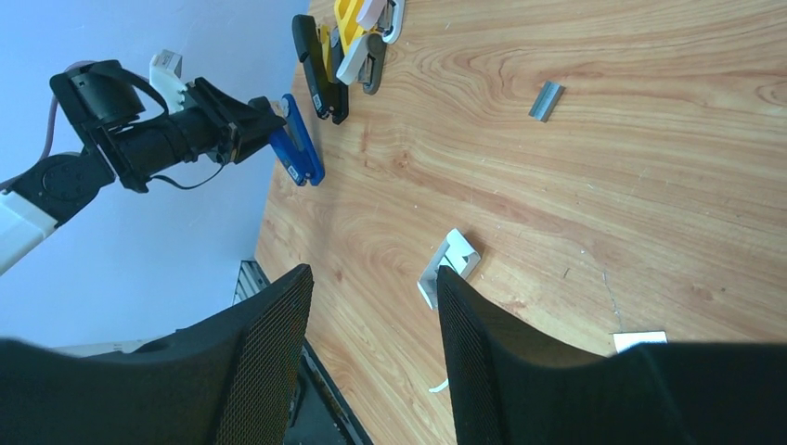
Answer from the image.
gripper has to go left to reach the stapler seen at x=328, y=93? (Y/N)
Y.
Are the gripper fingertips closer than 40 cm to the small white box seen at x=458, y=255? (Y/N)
Y.
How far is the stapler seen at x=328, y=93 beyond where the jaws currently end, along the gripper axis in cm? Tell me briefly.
Looks like 38.6 cm.
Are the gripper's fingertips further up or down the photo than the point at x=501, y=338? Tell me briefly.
The gripper's fingertips are further up in the photo.
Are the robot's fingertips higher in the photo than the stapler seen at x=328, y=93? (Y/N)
N.
